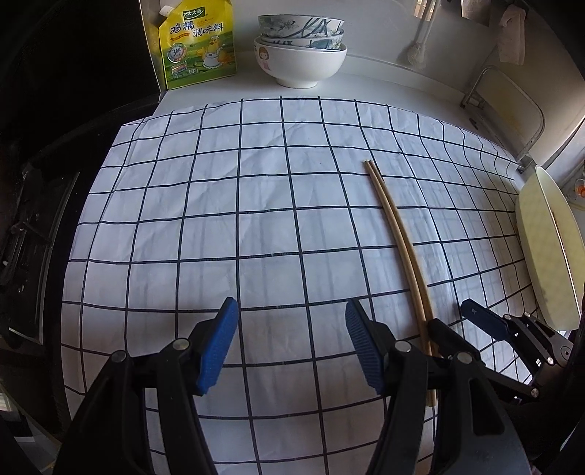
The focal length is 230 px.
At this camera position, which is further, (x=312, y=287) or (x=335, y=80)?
(x=335, y=80)

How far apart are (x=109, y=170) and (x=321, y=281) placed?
0.26 m

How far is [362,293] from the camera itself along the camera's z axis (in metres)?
0.16

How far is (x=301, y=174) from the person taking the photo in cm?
20.1

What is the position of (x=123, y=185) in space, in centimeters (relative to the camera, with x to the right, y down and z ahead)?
(-17.6, -6.3, 18.1)

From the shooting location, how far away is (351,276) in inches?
6.45

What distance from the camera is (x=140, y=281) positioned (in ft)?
0.48

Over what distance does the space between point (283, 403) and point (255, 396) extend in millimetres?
19

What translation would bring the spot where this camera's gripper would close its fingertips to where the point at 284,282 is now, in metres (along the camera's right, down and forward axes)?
(-0.005, -0.008, 0.028)

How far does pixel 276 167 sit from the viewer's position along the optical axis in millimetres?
203

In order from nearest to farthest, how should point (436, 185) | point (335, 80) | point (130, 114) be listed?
point (436, 185) → point (130, 114) → point (335, 80)

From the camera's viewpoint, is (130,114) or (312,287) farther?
(130,114)

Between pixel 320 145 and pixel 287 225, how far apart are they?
0.10m

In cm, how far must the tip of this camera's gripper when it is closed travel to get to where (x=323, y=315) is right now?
3.3

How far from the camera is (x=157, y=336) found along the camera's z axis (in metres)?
0.13

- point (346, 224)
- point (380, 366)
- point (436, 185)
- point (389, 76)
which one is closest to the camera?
point (380, 366)

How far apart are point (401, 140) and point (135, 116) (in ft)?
1.29

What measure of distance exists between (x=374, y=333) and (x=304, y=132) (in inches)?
8.48

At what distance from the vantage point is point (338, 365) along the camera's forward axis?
0.446 feet

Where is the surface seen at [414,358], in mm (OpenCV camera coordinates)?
(45, 42, 66)

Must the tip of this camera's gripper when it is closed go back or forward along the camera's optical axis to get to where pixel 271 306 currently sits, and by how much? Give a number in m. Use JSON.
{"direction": "forward", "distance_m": 0.021}

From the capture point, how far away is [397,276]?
0.546 ft

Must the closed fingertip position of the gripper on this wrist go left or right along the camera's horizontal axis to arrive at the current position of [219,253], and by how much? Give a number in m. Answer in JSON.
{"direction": "left", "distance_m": 0.055}

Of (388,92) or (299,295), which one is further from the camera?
(388,92)

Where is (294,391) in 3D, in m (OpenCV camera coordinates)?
(0.002, 0.098, 0.127)

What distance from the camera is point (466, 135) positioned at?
0.24m

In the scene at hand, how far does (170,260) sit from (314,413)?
6.10 inches
